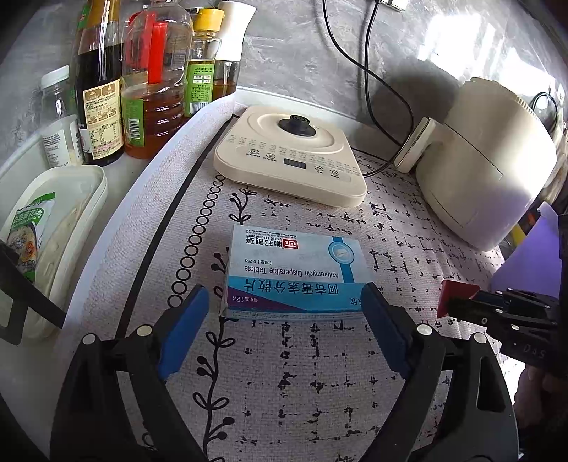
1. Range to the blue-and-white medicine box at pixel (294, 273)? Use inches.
About 5 inches.
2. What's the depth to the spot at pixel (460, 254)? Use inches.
About 10 inches.
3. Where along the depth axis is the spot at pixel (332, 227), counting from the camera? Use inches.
About 8 inches.
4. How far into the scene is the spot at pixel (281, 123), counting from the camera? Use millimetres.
About 291 millimetres.
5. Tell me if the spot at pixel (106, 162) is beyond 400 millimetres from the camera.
No.
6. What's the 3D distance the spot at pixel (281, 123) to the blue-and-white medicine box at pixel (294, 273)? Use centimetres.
About 24 centimetres.
